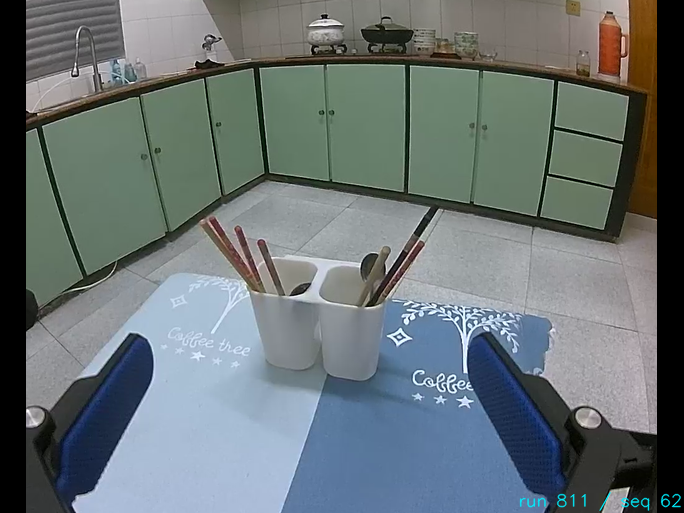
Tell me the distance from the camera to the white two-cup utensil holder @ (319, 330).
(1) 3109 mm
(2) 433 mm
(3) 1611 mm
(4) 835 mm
2
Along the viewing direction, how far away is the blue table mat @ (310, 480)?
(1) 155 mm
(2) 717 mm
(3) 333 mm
3
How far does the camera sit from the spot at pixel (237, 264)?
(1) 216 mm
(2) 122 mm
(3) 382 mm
3
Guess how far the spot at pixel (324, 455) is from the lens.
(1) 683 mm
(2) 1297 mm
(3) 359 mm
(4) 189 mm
3
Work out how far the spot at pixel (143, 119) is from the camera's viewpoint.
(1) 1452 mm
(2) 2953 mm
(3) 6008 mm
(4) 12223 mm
1
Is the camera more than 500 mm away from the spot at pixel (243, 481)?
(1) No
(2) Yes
1
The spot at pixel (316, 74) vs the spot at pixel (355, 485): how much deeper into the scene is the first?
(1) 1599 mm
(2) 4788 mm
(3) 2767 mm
1
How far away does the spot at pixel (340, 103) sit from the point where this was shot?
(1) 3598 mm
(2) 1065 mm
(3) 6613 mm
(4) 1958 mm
4
